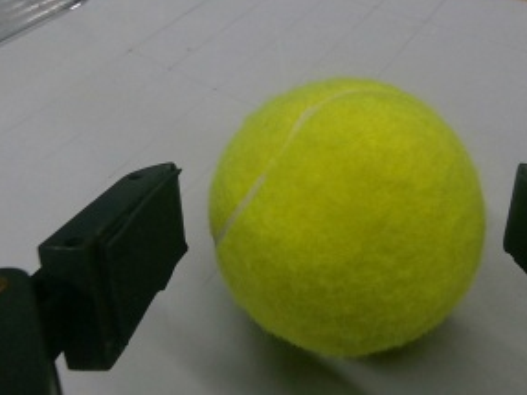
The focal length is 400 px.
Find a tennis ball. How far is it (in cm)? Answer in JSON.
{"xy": [347, 215], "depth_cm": 7.2}
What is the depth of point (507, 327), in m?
0.115
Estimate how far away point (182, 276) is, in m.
0.126
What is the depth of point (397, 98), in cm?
8.6
